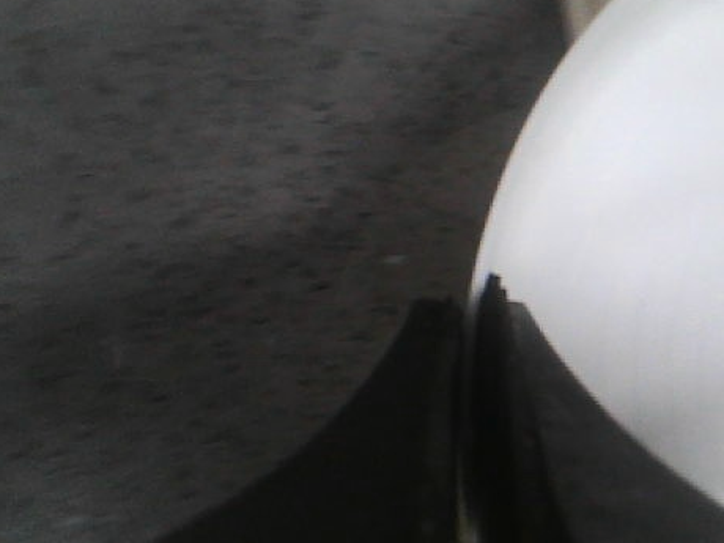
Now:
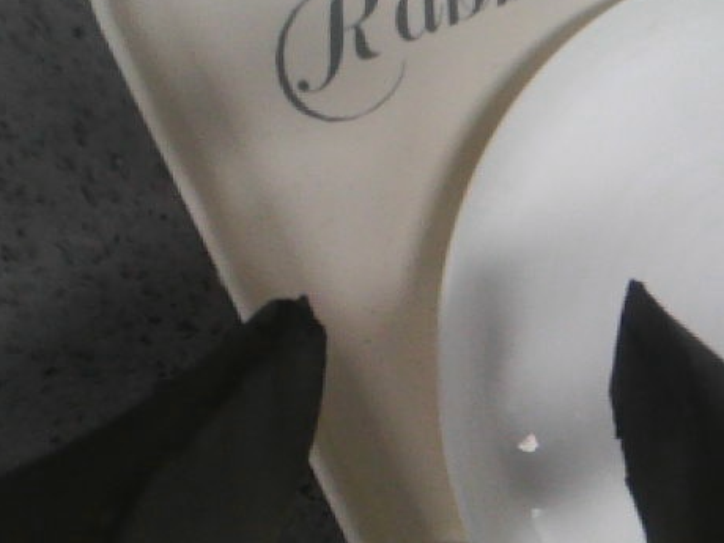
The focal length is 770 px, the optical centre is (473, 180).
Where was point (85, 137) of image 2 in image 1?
[501, 72]
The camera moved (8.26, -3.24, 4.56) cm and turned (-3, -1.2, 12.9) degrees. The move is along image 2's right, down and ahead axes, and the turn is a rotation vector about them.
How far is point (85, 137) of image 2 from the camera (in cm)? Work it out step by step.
In image 1: (501, 72)
Lens distortion: small
Without the rotation = (501, 72) rotated by (3, 1.2, -12.9) degrees = (488, 25)
Disparity in x = 488 − 85 = 403 px
Pixels from centre = 488 − 473 = 15 px
Depth = (focal length × move right − pixels from centre × move ahead) / disparity = (770 × 8.26 − 15 × 4.56) / 403 = (6360.2 − 68.4) / 403 = 6291.8 / 403 = 15.6 cm
